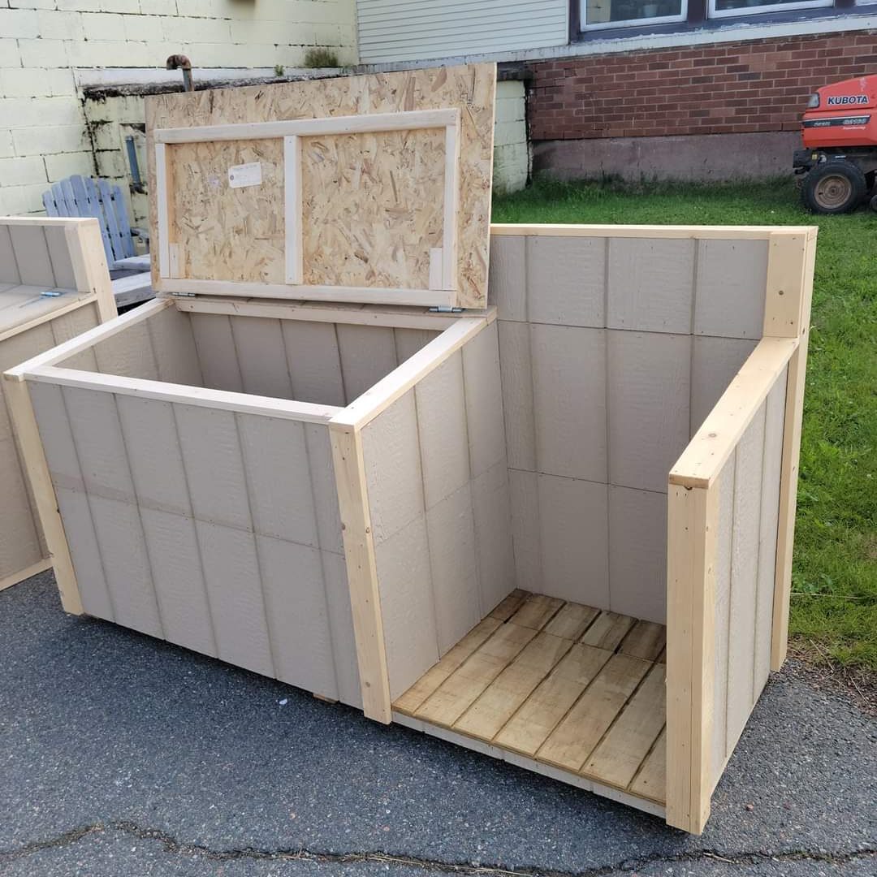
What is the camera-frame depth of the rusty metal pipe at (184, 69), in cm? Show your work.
Edge pixels: (169, 56), (194, 90)
Actual size parallel to the image plane ≈ 32.7 cm
Size in pixels = √((194 − 169)² + (90 − 56)²) = 42 px
Focal length ≈ 890 px
Depth = focal length × actual size ÷ size in pixels = 890 × 32.7 ÷ 42 = 692.9 cm
